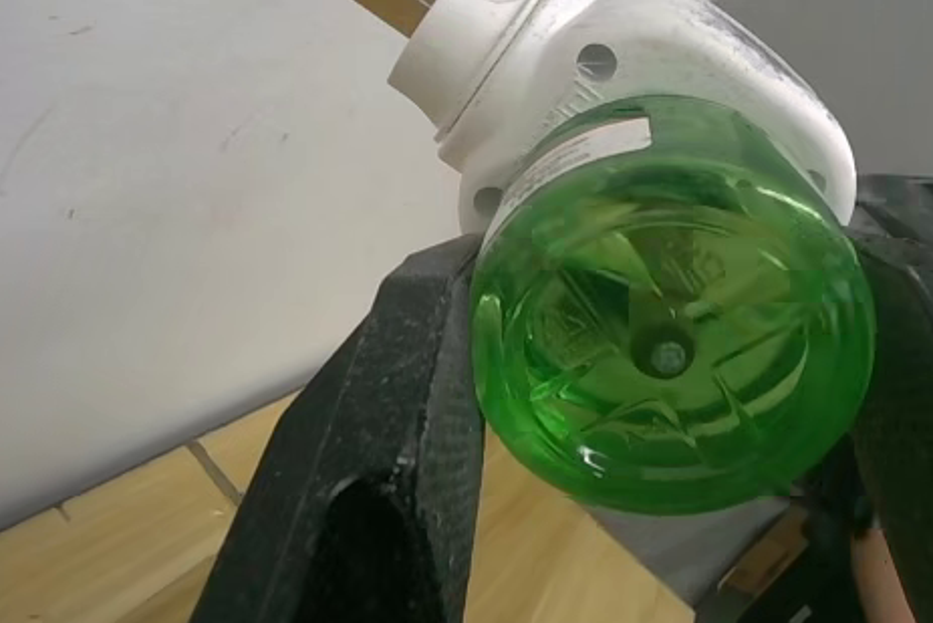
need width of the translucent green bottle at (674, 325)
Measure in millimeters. It measures about 41 mm.
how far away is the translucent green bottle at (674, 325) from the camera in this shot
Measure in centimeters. The depth is 8.4 cm.
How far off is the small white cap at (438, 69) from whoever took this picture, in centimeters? 10.7 cm.
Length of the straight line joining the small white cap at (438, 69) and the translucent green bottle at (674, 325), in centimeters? Somewhere around 4.8 cm.
